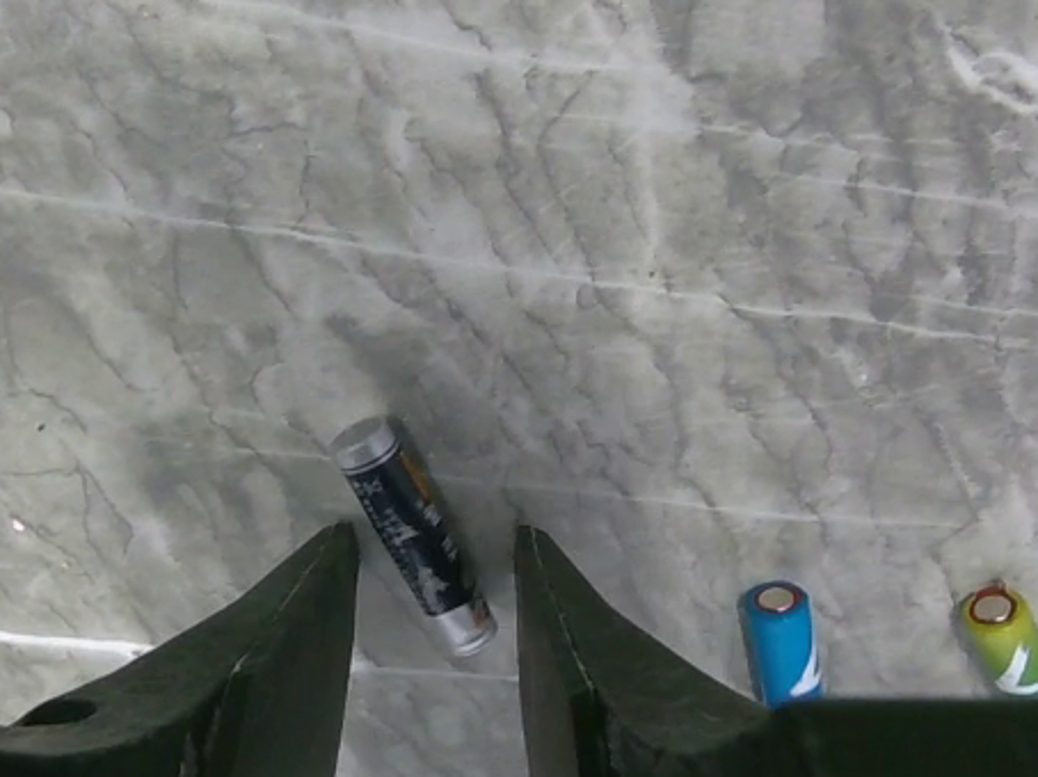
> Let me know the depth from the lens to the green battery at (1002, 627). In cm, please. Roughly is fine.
15 cm
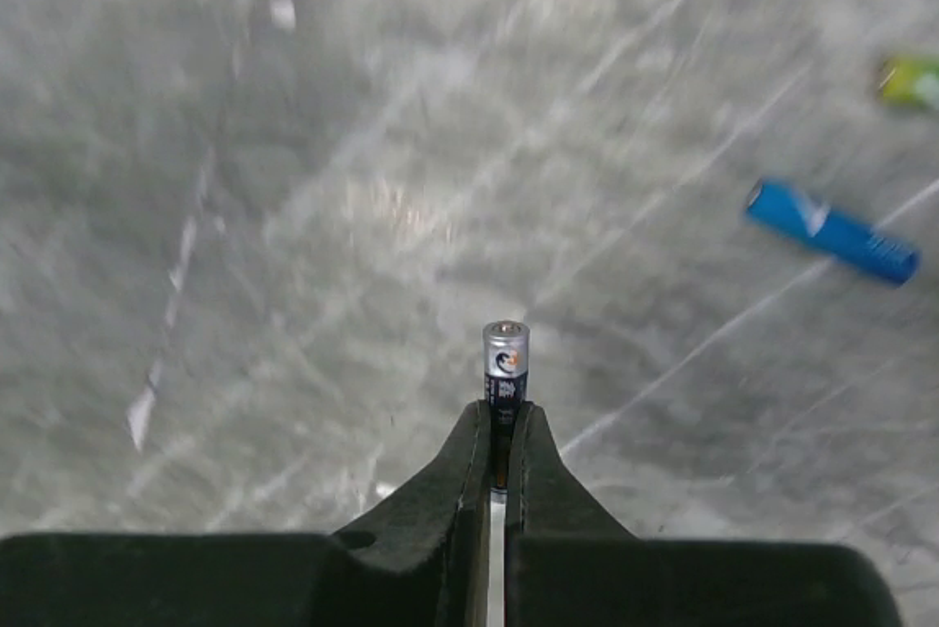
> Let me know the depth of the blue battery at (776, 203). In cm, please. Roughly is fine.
15 cm
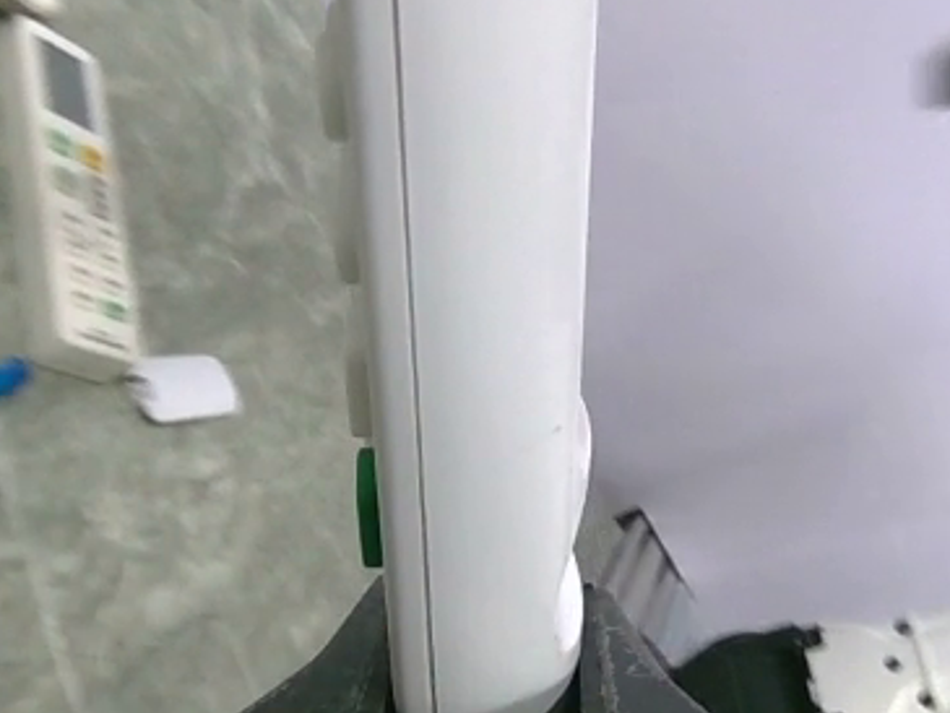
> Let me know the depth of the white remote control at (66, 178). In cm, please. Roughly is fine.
38 cm
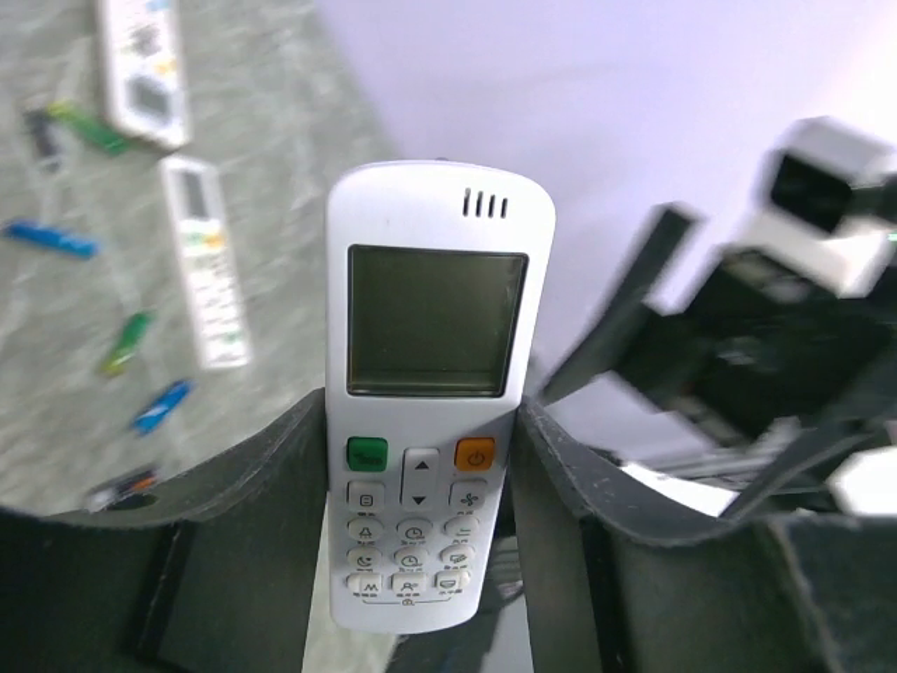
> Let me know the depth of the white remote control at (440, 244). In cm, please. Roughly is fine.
11 cm
